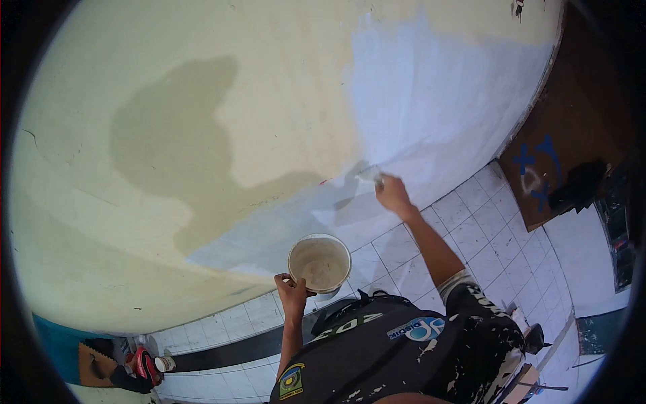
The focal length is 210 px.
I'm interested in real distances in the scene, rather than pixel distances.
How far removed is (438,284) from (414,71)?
0.493 metres

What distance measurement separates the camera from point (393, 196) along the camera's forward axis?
483 millimetres

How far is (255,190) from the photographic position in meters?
0.486

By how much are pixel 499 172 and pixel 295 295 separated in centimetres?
224.3

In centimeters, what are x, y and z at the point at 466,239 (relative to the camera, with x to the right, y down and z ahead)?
(114.5, 31.7, 140.8)

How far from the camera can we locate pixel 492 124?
2.781ft

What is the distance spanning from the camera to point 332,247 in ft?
2.505

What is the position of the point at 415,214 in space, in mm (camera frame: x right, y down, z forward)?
(211, 31, 462)

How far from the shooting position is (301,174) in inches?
20.83

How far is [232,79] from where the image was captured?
24.5cm

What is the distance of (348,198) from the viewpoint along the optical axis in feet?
2.515

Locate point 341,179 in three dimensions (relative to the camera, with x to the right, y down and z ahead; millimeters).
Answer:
(42, -67, 631)

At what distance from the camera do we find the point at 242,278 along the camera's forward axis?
1028 millimetres

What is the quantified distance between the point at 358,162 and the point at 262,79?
1.255ft

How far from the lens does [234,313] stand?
61.93 inches

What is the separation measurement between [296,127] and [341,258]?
530mm
